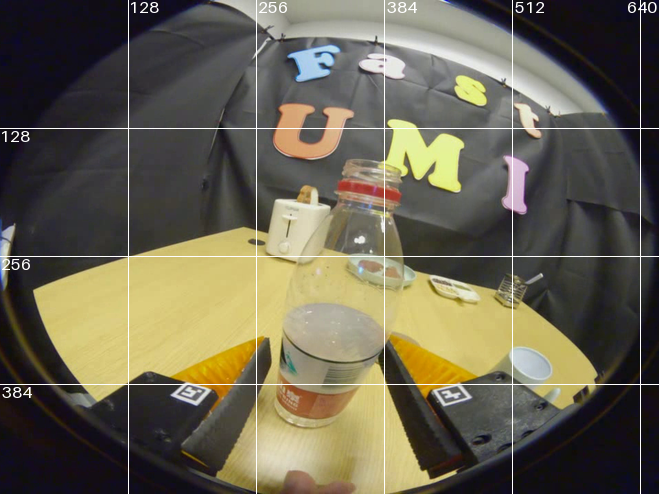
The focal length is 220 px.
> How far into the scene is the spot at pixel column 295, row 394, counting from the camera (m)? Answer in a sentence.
The camera's distance to the spot at pixel column 295, row 394 comes out to 0.105 m.
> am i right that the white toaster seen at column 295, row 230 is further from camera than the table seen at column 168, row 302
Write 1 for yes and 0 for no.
1
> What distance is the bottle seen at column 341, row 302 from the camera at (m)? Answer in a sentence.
Measured from the camera, the bottle seen at column 341, row 302 is 0.091 m away.
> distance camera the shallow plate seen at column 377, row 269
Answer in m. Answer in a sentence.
The shallow plate seen at column 377, row 269 is at a depth of 0.091 m.
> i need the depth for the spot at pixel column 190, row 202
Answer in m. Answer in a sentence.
The camera sees the spot at pixel column 190, row 202 at a depth of 0.754 m.
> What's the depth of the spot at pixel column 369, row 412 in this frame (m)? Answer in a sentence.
Along the camera's viewing axis, the spot at pixel column 369, row 412 is 0.150 m out.
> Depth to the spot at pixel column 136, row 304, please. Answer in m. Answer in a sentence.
The spot at pixel column 136, row 304 appears at a camera distance of 0.215 m.
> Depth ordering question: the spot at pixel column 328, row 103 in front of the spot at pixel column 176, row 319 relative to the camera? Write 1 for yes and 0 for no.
0
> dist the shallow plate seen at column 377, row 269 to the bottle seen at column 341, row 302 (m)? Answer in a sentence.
As the crow flies, the shallow plate seen at column 377, row 269 to the bottle seen at column 341, row 302 is 0.022 m.
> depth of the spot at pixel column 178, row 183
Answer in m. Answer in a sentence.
From the lens, the spot at pixel column 178, row 183 is about 0.676 m away.
